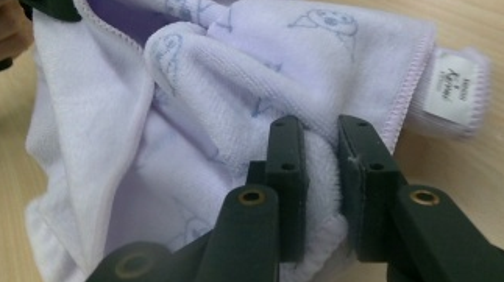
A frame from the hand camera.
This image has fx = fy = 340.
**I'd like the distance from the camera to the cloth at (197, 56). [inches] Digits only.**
4.8

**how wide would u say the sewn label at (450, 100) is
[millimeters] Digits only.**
17

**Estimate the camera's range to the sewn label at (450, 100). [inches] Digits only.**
5.4

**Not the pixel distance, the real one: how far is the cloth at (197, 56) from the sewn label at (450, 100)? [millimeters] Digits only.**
100

